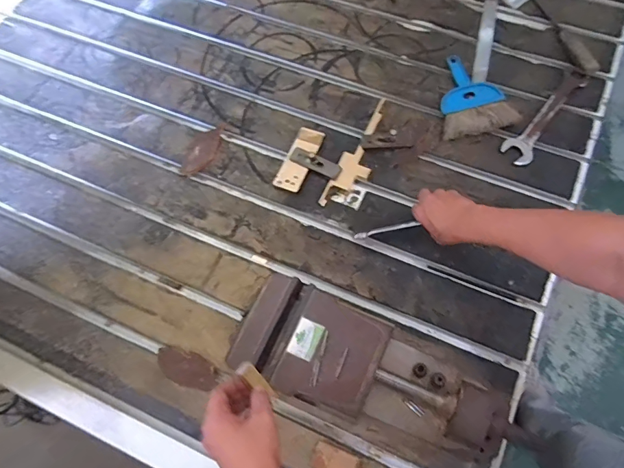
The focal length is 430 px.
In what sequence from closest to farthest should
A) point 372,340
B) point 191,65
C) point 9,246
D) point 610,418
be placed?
1. point 372,340
2. point 9,246
3. point 191,65
4. point 610,418

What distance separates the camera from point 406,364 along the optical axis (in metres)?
0.599

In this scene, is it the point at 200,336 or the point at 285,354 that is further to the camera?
the point at 200,336

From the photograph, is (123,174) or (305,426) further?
(123,174)

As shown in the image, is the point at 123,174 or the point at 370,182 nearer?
the point at 370,182

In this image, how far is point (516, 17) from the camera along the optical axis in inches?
33.72

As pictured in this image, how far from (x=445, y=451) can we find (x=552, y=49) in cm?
78.9

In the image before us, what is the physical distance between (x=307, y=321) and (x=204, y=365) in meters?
0.211

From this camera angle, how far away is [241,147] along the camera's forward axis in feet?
2.796

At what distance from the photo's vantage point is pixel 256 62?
3.019 ft

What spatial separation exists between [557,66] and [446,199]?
45.1 cm

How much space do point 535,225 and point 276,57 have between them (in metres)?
0.673

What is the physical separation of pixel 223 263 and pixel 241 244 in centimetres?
4.3

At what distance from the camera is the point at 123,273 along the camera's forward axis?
79.9cm

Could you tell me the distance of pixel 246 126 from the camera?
86.6cm

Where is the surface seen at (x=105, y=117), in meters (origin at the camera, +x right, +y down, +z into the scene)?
(-0.406, -0.234, 0.931)

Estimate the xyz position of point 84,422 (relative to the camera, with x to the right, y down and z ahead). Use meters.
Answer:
(-0.347, 0.295, 0.725)

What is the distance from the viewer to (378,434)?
2.051 feet

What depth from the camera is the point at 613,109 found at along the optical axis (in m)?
1.552

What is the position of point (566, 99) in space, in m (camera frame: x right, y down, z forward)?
(0.491, -0.260, 0.756)

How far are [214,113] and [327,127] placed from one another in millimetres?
234

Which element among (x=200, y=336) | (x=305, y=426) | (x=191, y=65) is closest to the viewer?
(x=305, y=426)

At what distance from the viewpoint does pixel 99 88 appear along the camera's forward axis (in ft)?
3.150
